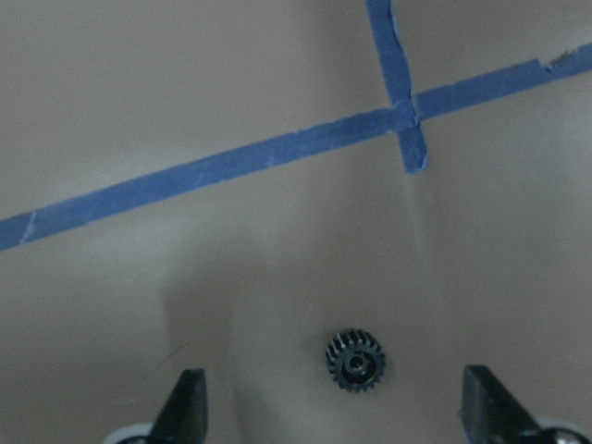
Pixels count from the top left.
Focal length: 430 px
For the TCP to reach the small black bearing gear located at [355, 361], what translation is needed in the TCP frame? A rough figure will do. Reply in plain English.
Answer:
Reaching the small black bearing gear located at [355, 361] means the fingers travel 1 cm right, 0 cm up and 1 cm forward.
